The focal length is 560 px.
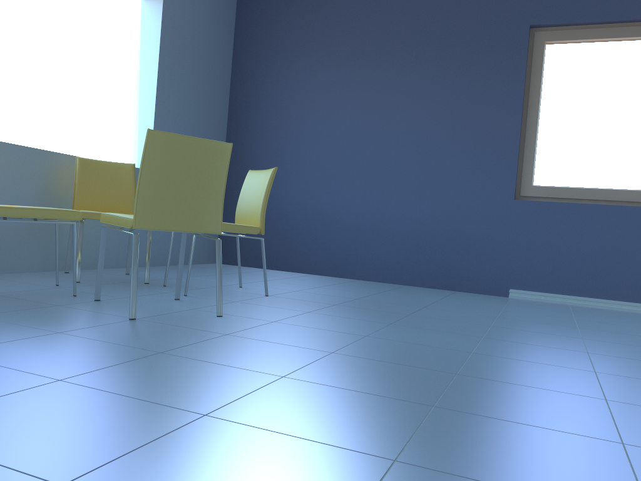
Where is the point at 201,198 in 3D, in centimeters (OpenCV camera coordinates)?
(-47, -16, 219)

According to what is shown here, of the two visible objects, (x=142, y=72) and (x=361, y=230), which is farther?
(x=361, y=230)

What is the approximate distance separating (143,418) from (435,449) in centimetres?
55

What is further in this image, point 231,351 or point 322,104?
point 322,104

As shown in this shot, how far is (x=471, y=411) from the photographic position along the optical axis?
4.18 ft

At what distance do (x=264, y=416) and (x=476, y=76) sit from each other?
365 centimetres

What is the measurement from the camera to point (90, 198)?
329 cm

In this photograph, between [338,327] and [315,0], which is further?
[315,0]

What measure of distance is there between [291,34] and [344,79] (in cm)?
65

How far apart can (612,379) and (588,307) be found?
232cm

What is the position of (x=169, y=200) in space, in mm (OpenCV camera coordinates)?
(-573, -154, 2111)

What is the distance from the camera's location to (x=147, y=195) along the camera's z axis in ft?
6.79

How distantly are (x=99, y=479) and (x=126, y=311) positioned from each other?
1.46 metres

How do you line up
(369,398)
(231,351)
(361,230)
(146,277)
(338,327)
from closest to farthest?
(369,398) < (231,351) < (338,327) < (146,277) < (361,230)

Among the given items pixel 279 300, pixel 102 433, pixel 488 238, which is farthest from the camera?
pixel 488 238

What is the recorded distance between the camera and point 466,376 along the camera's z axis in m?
1.60

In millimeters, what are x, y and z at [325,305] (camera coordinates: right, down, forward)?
(24, 331, 2838)

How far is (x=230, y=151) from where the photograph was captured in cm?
222

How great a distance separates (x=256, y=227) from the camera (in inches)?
116

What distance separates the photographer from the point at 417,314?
110 inches

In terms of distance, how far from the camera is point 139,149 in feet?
13.5

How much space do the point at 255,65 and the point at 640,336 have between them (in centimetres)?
364

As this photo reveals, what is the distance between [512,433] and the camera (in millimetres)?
1143
